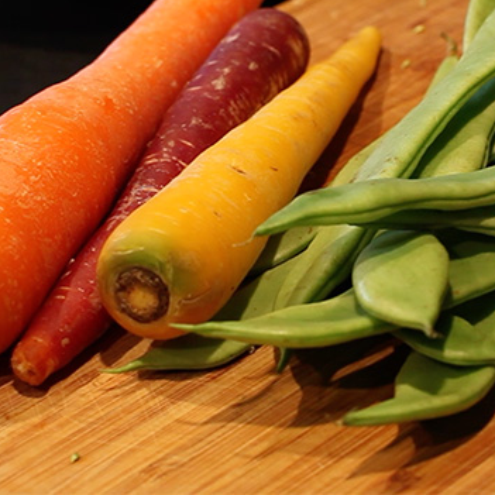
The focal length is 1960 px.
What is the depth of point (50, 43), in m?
0.82
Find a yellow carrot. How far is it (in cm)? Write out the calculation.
Pixel: (226, 202)
Edge pixels: (116, 320), (378, 33)
Size in pixels = √((378 − 116)² + (320 − 33)²) = 389 px
Real size ≈ 11.6 cm
Depth = focal length × real size / size in pixels = 1960 × 11.6 / 389 = 58.4 cm
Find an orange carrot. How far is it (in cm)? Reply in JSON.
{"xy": [47, 176], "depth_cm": 60.8}
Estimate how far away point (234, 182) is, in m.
0.60
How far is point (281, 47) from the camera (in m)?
0.70
